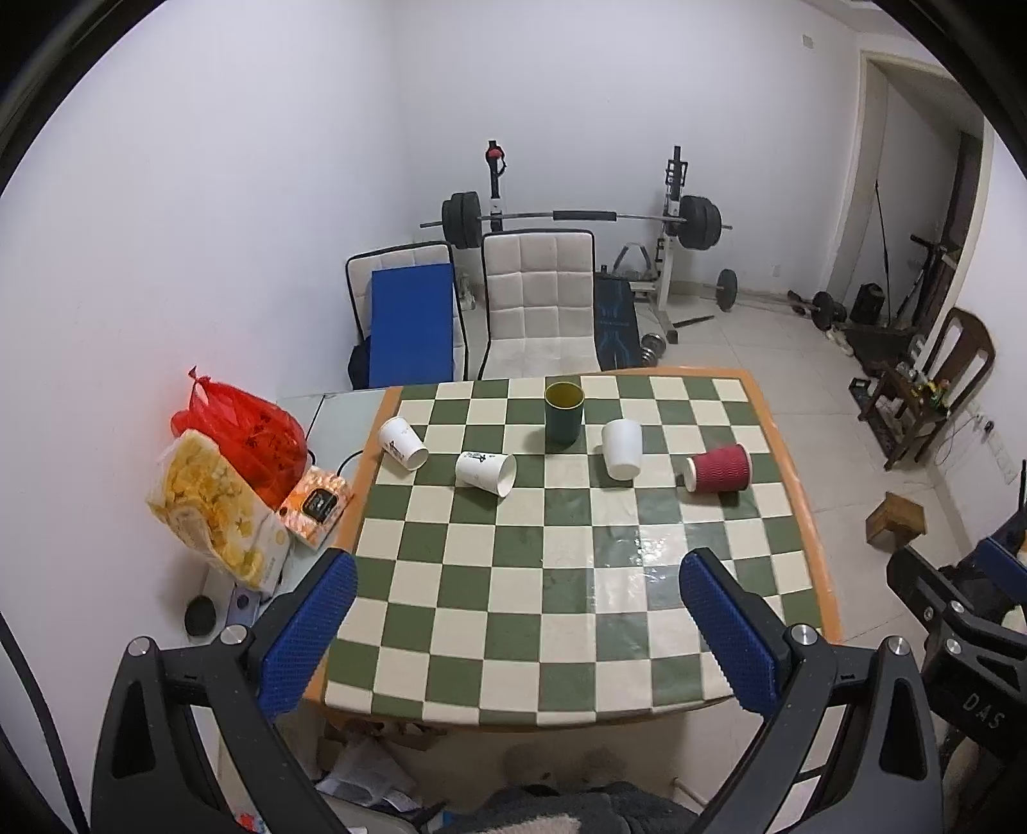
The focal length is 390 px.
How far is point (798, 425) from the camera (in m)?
1.652
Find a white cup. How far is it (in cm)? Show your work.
Pixel: (397, 438)
Opposite edges: (385, 423), (420, 466)
Size in pixels = √((420 − 385)² + (466 − 423)²) = 55 px
Actual size ≈ 10.4 cm
Distance from the camera = focal length × actual size / size in pixels = 390 × 10.4 / 55 = 73.7 cm
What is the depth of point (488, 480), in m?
0.635
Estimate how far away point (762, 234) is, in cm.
208.6
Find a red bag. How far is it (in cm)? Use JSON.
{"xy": [262, 441], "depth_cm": 62.8}
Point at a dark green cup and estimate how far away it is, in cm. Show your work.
Pixel: (565, 398)
Opposite edges: (564, 381), (564, 446)
Size in pixels = 446 − 381 = 65 px
Actual size ≈ 11.9 cm
Distance from the camera = focal length × actual size / size in pixels = 390 × 11.9 / 65 = 71.4 cm
